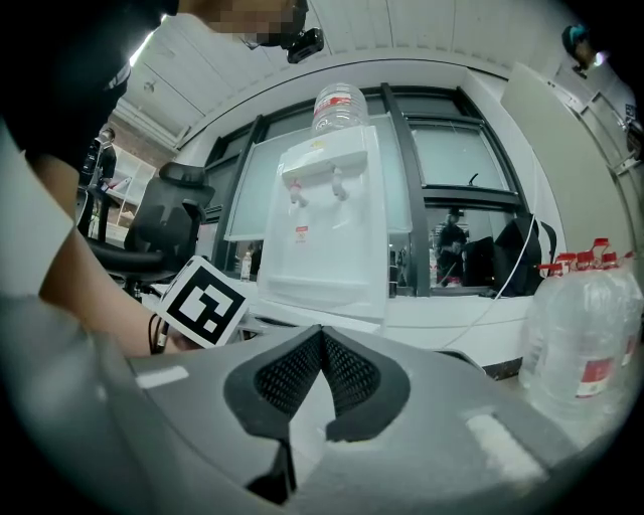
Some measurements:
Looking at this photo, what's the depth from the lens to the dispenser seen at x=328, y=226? 338 mm
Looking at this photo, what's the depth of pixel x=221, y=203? 1515 mm
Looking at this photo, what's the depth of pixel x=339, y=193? 305 mm
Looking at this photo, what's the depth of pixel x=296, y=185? 345 mm
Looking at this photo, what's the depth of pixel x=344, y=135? 328 mm
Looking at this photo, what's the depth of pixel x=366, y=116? 463 mm
